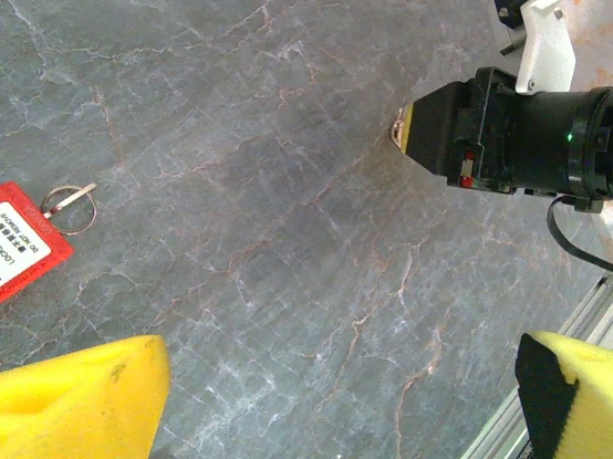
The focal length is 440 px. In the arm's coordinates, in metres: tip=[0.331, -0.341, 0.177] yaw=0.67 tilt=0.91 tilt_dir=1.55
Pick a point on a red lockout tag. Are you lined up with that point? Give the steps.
Red lockout tag: at (24, 246)
Where the gripper would land if lowered vertically: (141, 317)
Offset right in the image ≈ -0.053 m
Offset up in the image ≈ 0.032 m
Image right, in the arm's axes = (cos(yaw), sin(yaw)) = (cos(0.67), sin(0.67)) = (0.784, 0.621)
Image up, in the arm's axes = (-sin(yaw), cos(yaw)) = (-0.621, 0.784)
Move = offset right × image right + offset up × image up = -0.053 × (0.784, 0.621) + 0.032 × (-0.621, 0.784) = (-0.061, -0.008) m
Goal = tip + move = (0.331, -0.341) + (-0.061, -0.008) = (0.270, -0.349) m
Length of the move = √((-0.061)² + (-0.008)²) = 0.062 m
Lined up (within 0.02 m)? 0.062 ≥ 0.02, so no
